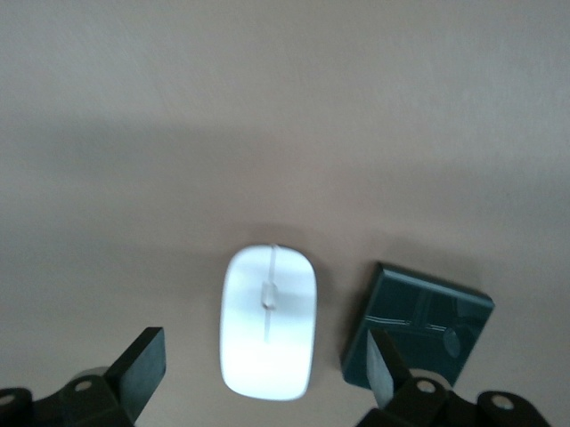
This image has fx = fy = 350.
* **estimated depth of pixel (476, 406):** 10 centimeters.
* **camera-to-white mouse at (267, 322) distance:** 21 centimeters.
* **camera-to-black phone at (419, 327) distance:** 21 centimeters.
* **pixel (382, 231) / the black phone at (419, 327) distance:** 6 centimeters.
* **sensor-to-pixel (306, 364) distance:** 21 centimeters.
